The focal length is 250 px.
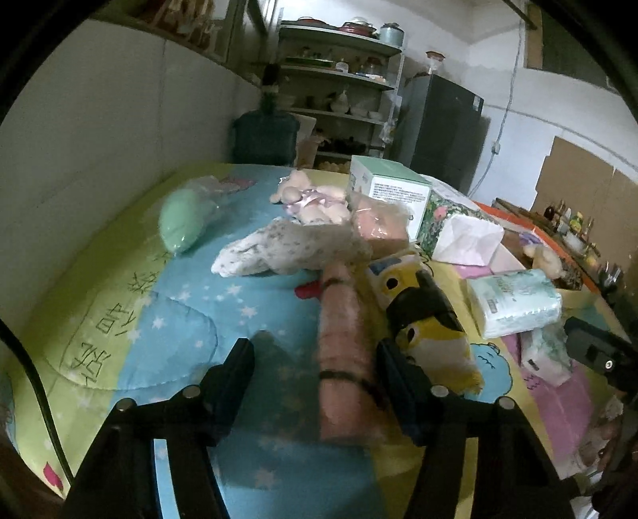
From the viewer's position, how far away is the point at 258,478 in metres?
0.073

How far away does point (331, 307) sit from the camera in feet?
0.370

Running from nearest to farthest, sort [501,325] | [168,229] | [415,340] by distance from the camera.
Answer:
[415,340]
[501,325]
[168,229]

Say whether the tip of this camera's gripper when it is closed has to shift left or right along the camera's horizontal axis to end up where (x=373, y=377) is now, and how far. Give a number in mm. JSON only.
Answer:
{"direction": "right", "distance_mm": 23}

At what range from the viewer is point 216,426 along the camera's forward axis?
0.211 feet

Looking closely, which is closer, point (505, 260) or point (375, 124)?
point (505, 260)

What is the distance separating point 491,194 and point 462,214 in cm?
210.1

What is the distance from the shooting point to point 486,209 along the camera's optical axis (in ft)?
1.140

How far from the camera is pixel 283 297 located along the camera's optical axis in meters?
0.158

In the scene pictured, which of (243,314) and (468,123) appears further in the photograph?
(468,123)

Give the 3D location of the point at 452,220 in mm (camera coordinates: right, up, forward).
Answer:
(121, 52, 191)

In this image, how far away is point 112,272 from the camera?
148 mm

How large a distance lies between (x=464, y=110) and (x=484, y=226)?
2029 mm

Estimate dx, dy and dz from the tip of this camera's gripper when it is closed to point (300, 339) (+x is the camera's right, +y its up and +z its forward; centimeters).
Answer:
(-0.9, 0.0, 0.4)

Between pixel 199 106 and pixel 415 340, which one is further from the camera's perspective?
pixel 199 106

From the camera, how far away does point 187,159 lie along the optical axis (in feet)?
1.443

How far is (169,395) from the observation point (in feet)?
0.307

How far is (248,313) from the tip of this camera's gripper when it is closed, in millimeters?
45

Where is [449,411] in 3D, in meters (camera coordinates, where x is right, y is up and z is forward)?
(0.042, -0.042, 0.061)

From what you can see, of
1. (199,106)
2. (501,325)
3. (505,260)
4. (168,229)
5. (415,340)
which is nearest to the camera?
(415,340)

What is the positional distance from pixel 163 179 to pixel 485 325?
487mm

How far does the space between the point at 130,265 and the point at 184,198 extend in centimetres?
7.1

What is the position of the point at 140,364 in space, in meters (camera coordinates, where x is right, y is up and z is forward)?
(-0.095, -0.047, 0.102)

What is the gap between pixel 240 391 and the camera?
91 mm

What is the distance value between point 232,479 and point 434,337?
0.114 metres

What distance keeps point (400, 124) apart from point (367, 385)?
7.709 ft

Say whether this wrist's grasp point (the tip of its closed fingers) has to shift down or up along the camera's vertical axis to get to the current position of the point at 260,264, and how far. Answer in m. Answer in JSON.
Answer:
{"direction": "up", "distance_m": 0.043}
